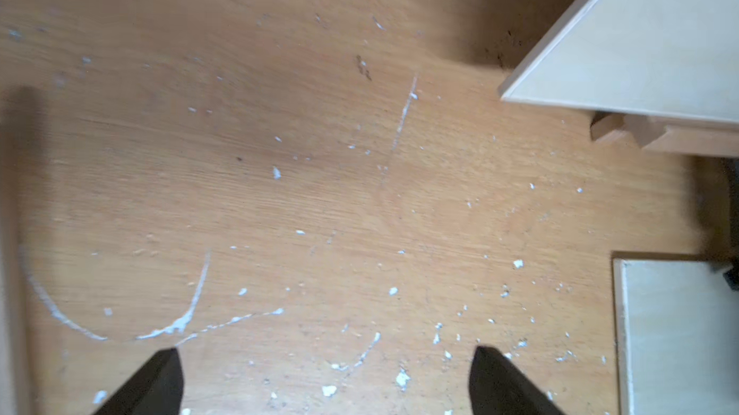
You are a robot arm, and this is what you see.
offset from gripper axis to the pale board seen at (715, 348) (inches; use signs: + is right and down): +13.4, +7.1
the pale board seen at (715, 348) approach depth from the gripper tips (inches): 5.6
